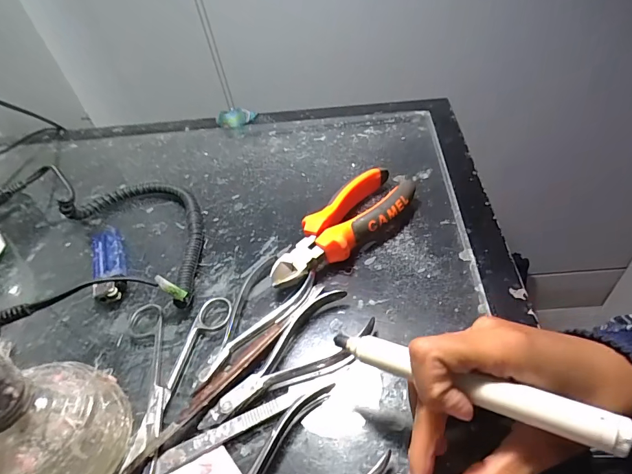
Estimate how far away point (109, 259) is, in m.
0.323
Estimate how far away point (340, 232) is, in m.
0.312
